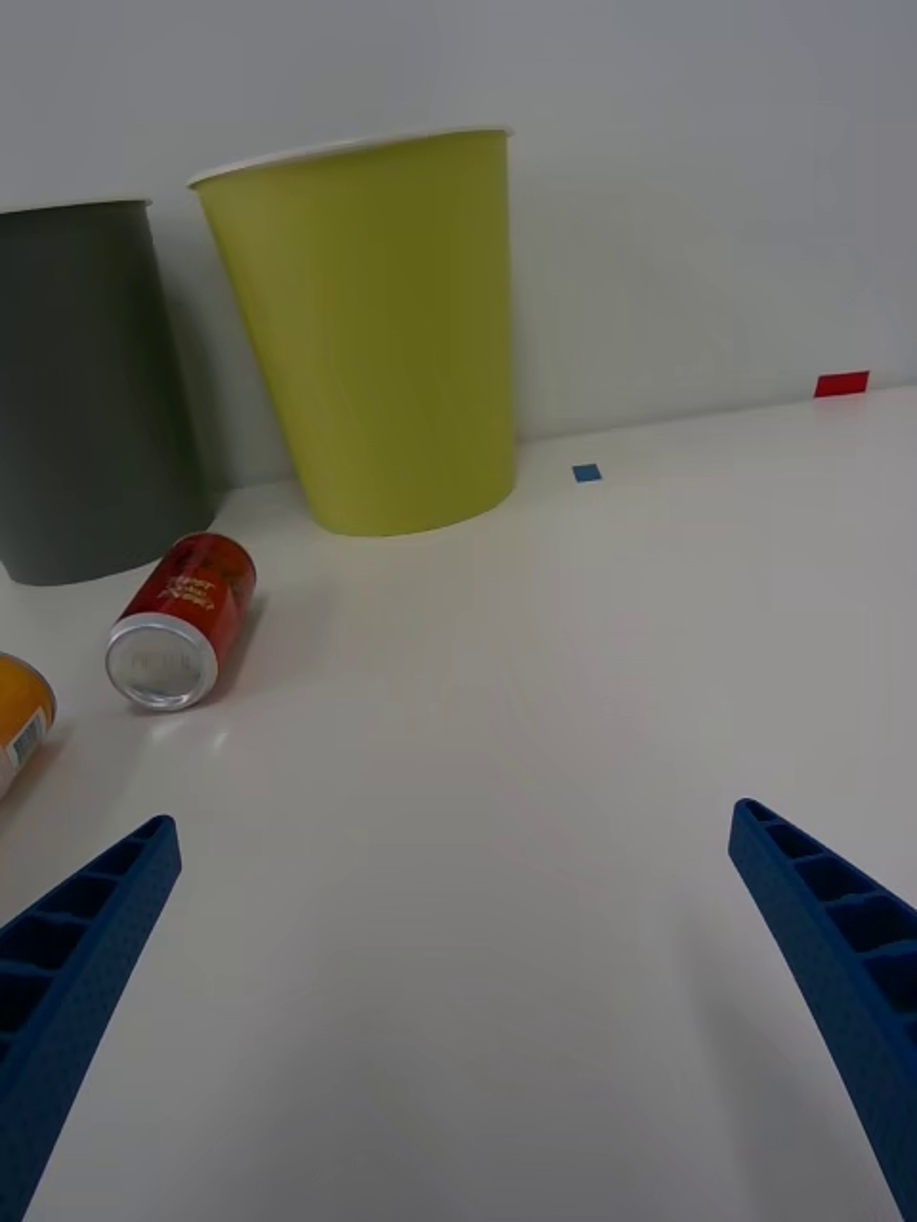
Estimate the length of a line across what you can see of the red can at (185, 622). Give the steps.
Physical size ≈ 5.3 cm
Edges: (130, 599), (235, 644)
Size in the image = √((235 - 130)² + (644 - 599)²) = 114 px
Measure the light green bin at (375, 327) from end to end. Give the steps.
Physical size ≈ 22.9 cm
Edges: (348, 144), (396, 535)
Size in the image = √((396 - 348)² + (535 - 144)²) = 394 px
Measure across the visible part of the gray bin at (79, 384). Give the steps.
Physical size ≈ 23.7 cm
Edges: (110, 203), (110, 573)
Size in the image = 573 - 203 = 370 px
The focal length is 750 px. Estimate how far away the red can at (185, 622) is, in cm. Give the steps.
Depth = focal length · physical size / size in the image = 750 · 5.3 / 114 = 34.9 cm
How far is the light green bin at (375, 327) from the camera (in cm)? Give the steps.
Depth = focal length · physical size / size in the image = 750 · 22.9 / 394 = 43.6 cm
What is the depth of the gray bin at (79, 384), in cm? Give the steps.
Depth = focal length · physical size / size in the image = 750 · 23.7 / 370 = 48.0 cm
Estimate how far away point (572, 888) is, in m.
0.233
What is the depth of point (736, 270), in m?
0.599
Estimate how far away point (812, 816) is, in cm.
24.3
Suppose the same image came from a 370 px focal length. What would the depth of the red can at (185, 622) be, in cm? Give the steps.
Depth = focal length · physical size / size in the image = 370 · 5.3 / 114 = 17.2 cm
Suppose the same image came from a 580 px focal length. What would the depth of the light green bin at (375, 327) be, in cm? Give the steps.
Depth = focal length · physical size / size in the image = 580 · 22.9 / 394 = 33.7 cm
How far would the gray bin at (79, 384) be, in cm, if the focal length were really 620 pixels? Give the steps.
Depth = focal length · physical size / size in the image = 620 · 23.7 / 370 = 39.7 cm
